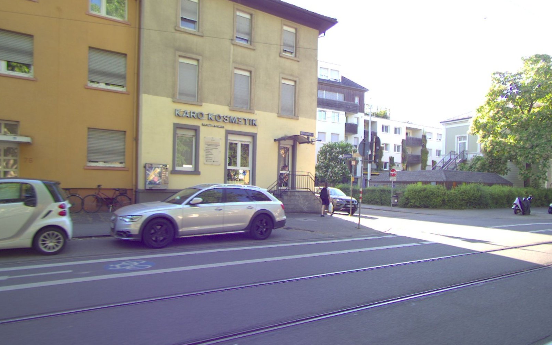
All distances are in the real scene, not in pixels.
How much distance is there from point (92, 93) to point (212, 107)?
4.86 meters

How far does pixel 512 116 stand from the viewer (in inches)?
1274

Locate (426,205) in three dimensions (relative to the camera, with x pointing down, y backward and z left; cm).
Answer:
(245, -2640, -1154)

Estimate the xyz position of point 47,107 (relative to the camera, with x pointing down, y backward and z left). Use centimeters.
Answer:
(-235, -1263, 868)

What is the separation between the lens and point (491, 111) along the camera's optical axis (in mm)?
33884

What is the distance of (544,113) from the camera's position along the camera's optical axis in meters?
31.5

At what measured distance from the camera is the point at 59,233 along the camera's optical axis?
700 cm

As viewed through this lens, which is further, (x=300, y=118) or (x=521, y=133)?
(x=521, y=133)

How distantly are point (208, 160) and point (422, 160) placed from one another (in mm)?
53140

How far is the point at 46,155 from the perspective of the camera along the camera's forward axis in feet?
41.2

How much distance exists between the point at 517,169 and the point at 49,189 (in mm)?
35413

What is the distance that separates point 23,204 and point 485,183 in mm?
31909

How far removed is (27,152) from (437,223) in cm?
1622

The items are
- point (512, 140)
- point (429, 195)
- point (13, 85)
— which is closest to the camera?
point (13, 85)

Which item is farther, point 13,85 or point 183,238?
point 13,85

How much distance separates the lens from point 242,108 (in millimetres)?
16279

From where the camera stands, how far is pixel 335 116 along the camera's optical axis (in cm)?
4802

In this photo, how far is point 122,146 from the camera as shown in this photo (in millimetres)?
14095

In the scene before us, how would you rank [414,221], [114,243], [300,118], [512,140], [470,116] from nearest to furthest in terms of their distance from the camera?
[114,243], [414,221], [300,118], [512,140], [470,116]

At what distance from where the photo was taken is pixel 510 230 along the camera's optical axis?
1230 centimetres

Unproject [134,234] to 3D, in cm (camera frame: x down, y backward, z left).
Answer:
(139, -768, 328)

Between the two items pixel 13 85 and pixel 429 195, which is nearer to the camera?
pixel 13 85

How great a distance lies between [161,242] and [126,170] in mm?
7233
